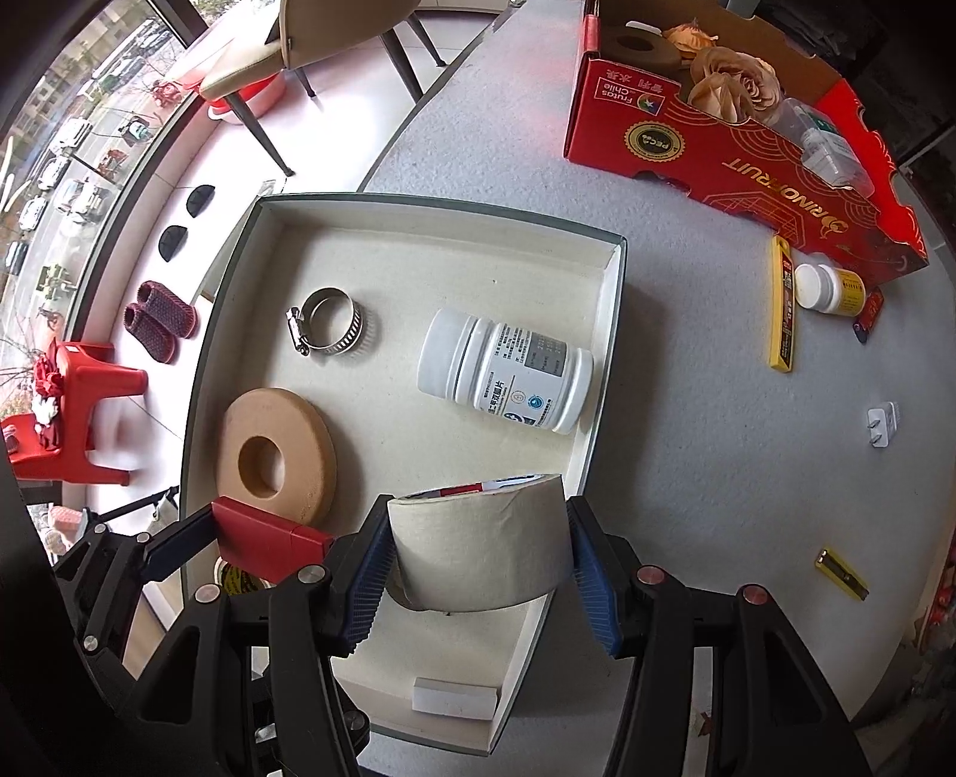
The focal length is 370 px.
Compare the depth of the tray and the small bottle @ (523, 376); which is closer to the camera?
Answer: small bottle
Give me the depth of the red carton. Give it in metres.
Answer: 0.138
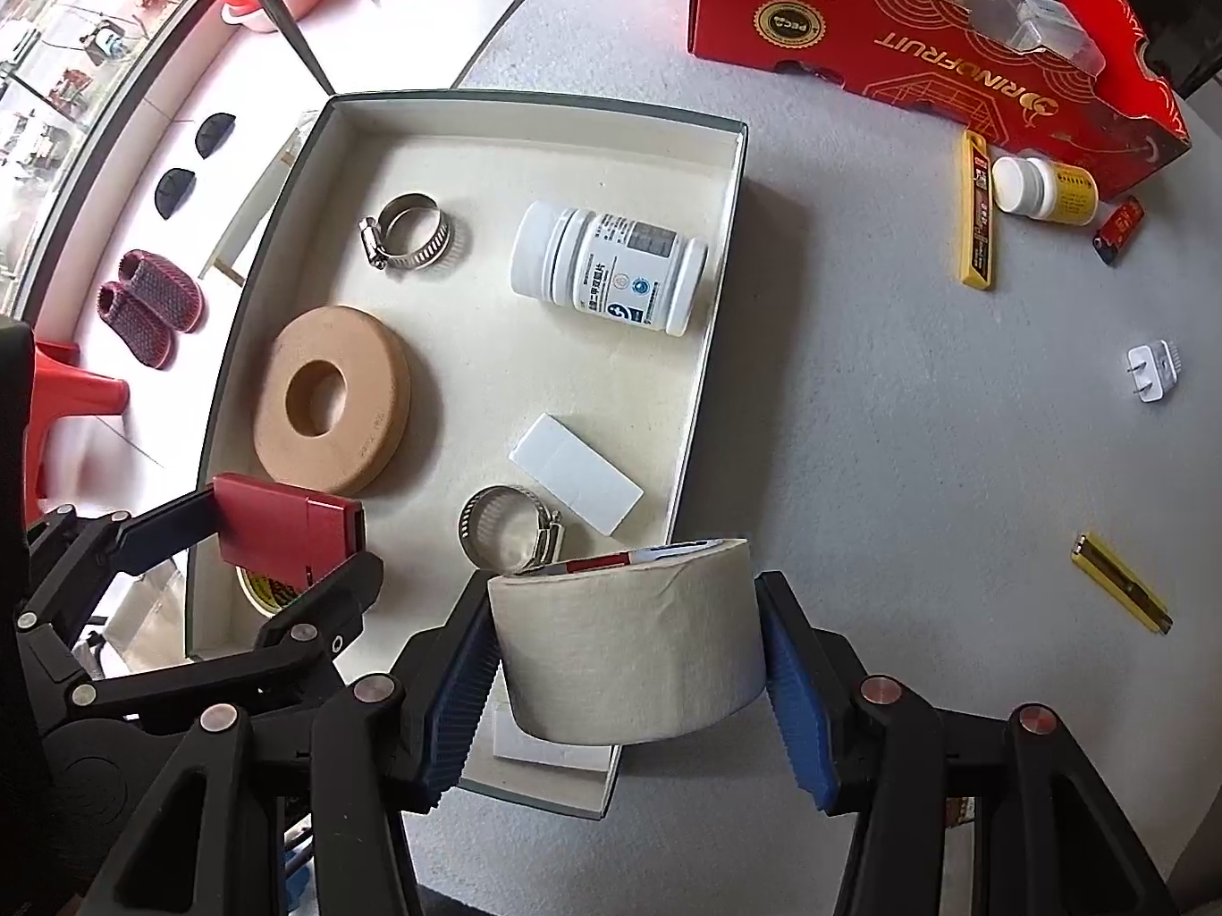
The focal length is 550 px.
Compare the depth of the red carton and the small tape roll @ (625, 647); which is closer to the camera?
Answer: small tape roll
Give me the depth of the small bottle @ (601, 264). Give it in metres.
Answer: 0.181
